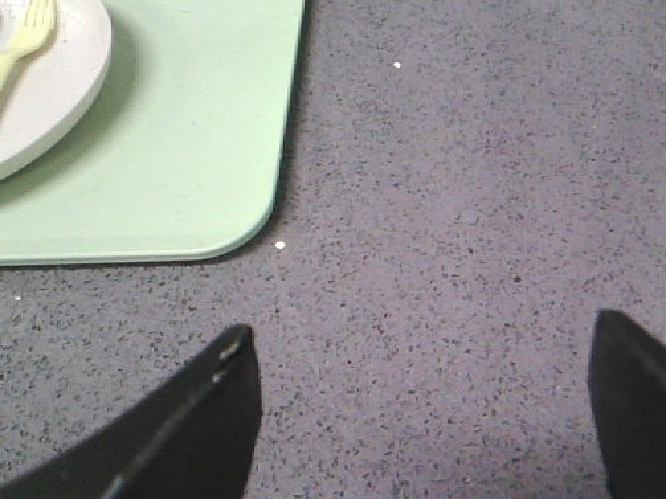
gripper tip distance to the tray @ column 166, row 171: 11.0 inches
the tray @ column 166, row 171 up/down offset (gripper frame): 1.8 inches down
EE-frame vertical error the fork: 0.7 inches up
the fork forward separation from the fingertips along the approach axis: 13.2 inches
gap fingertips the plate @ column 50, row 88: 14.6 inches
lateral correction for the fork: 10.0 inches left
